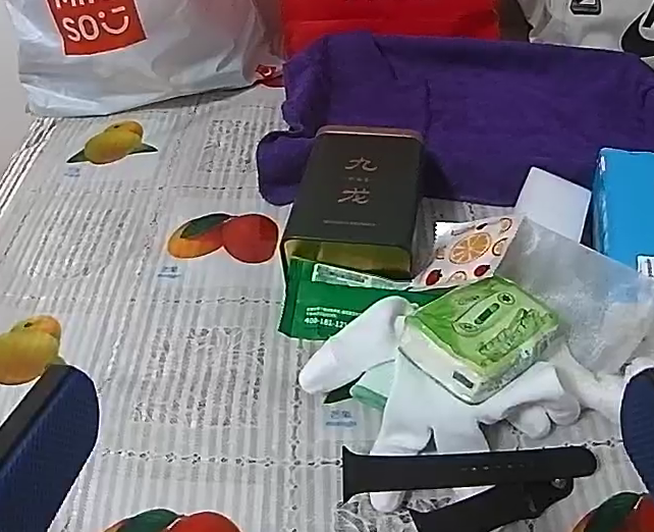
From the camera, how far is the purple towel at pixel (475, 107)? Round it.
Estimated at 56 cm.
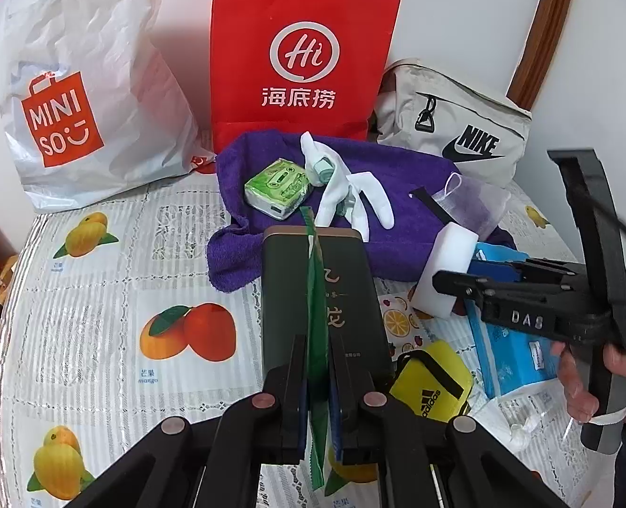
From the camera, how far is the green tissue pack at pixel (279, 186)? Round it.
Estimated at 30 cm.
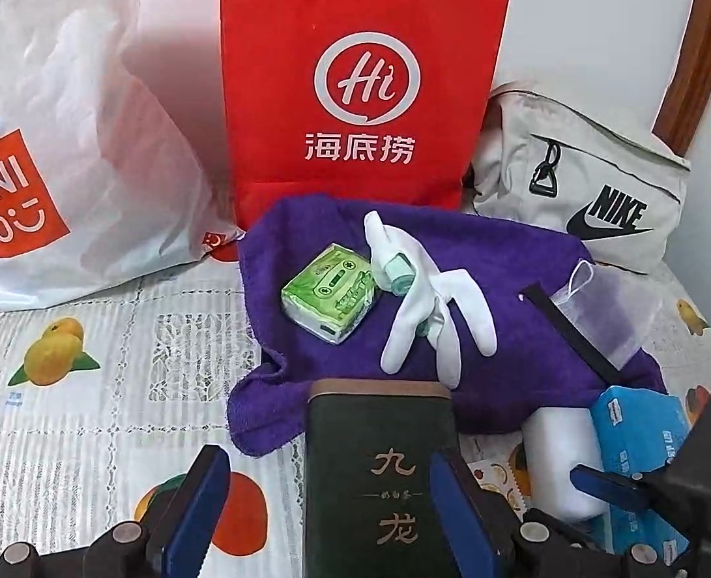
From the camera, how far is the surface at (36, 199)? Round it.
Estimated at 19 cm.
